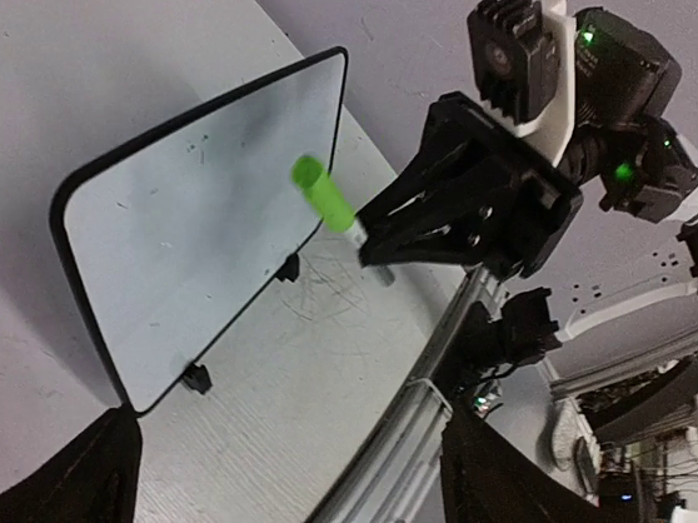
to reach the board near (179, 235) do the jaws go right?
nope

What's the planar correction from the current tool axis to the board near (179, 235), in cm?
left by 6.9 cm, down by 3.1 cm

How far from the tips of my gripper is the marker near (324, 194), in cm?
~8.5 cm

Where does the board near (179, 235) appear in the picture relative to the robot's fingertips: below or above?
above

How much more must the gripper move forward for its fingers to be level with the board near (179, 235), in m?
~0.156 m

